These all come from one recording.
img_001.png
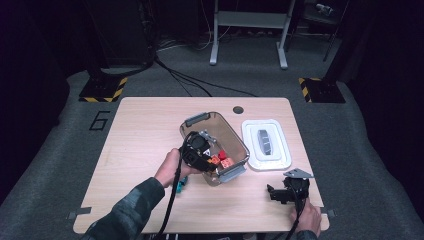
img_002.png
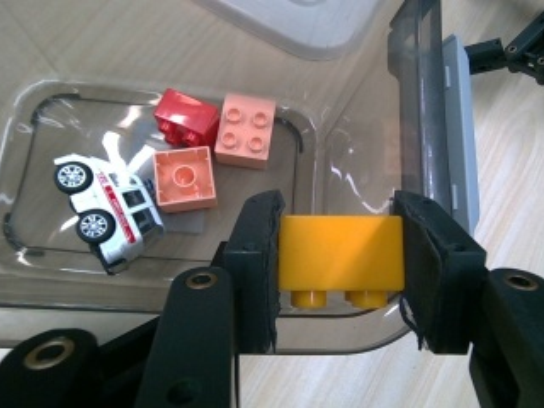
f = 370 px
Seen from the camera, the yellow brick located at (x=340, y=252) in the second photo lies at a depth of 9.4 centimeters.
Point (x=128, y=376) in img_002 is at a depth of 6.7 centimeters.
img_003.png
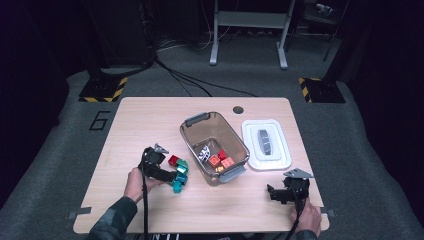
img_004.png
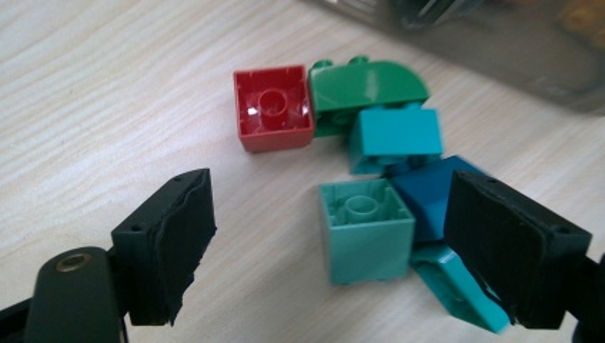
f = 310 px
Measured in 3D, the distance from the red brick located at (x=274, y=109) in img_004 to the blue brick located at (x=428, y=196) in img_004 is 7.5 centimeters.
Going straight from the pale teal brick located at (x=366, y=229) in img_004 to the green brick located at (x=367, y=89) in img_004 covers 5.6 centimeters.
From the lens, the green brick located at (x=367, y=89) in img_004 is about 12.6 centimeters away.
